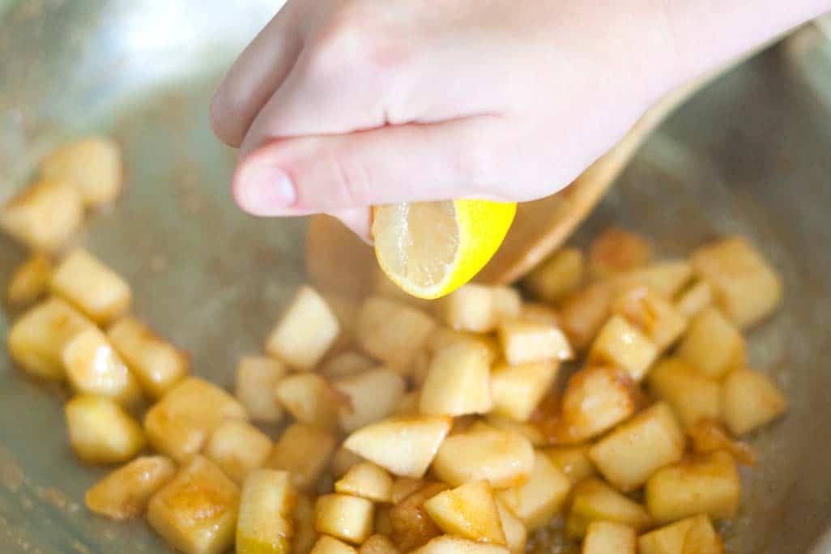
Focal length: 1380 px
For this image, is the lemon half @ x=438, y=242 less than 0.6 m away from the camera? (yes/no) Yes
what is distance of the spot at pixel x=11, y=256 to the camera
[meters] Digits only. 0.484
